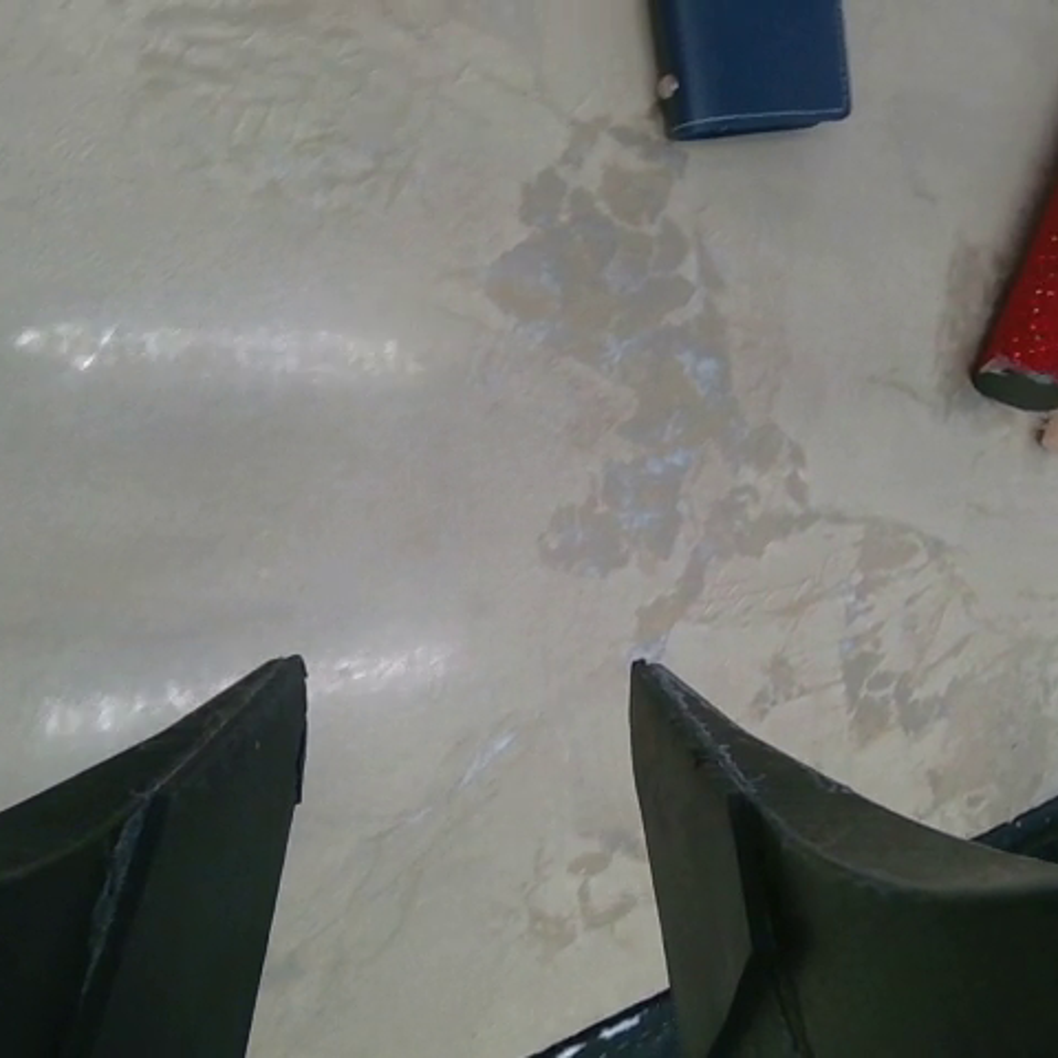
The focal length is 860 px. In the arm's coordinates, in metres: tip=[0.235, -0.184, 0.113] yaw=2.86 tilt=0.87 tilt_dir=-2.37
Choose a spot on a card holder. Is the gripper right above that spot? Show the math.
Card holder: at (746, 65)
Going straight down, the gripper lands at: (288, 587)
Error right in the picture ≈ 0.142 m
Error up in the picture ≈ 0.160 m
Picture right, in the arm's axes = (cos(yaw), sin(yaw)) = (cos(2.86), sin(2.86)) = (-0.961, 0.278)
Picture up, in the arm's axes = (-sin(yaw), cos(yaw)) = (-0.278, -0.961)
Move = error right × picture right + error up × picture up = 0.142 × (-0.961, 0.278) + 0.160 × (-0.278, -0.961) = (-0.181, -0.114) m
Target = tip + move = (0.235, -0.184) + (-0.181, -0.114) = (0.054, -0.298) m
Distance to move = √((-0.181)² + (-0.114)²) = 0.214 m
Lined up (within 0.02 m)? 0.214 ≥ 0.02, so no
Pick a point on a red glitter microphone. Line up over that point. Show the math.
Red glitter microphone: at (1039, 347)
Going straight down, the gripper lands at: (288, 587)
Error right in the picture ≈ 0.313 m
Error up in the picture ≈ 0.082 m
Picture right, in the arm's axes = (cos(yaw), sin(yaw)) = (cos(2.86), sin(2.86)) = (-0.961, 0.278)
Picture up, in the arm's axes = (-sin(yaw), cos(yaw)) = (-0.278, -0.961)
Move = error right × picture right + error up × picture up = 0.313 × (-0.961, 0.278) + 0.082 × (-0.278, -0.961) = (-0.324, 0.008) m
Target = tip + move = (0.235, -0.184) + (-0.324, 0.008) = (-0.089, -0.176) m
Distance to move = √((-0.324)² + 0.008²) = 0.324 m
Lined up to begin with (within 0.02 m)? 0.324 ≥ 0.02, so no
